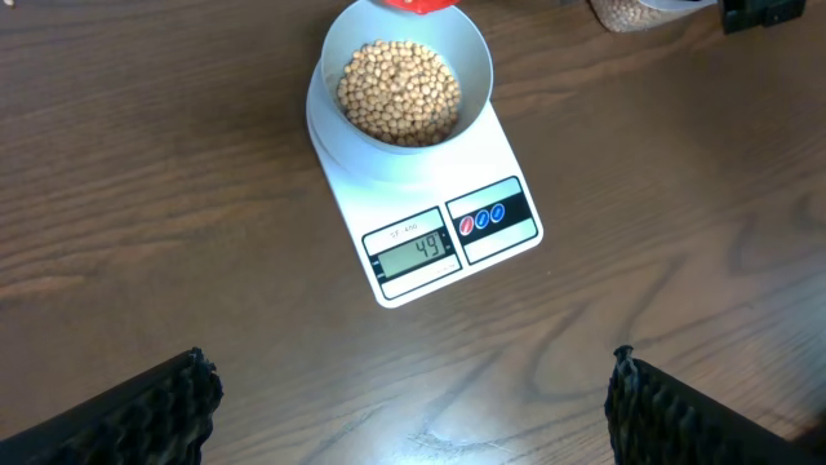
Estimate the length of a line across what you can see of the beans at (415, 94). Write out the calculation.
True span: about 9.6 cm
Edge pixels: (337, 91), (461, 96)
Span in the image = sqrt((461 - 337)^2 + (96 - 91)^2) = 124 px
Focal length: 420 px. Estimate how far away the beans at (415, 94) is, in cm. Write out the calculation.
Distance from the camera = focal length * true span / span in the image = 420 * 9.6 / 124 = 32.5 cm
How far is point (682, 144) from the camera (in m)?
0.410
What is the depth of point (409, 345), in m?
0.341
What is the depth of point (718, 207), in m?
0.406
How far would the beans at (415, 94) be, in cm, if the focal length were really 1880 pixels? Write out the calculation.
Distance from the camera = focal length * true span / span in the image = 1880 * 9.6 / 124 = 145.5 cm
